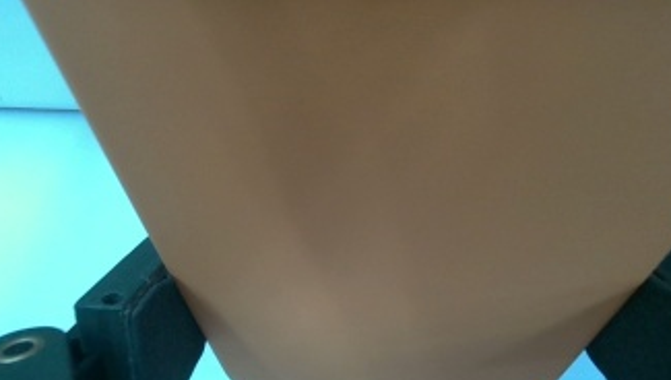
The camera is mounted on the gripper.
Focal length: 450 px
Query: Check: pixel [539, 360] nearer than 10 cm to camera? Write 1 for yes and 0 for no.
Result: 1
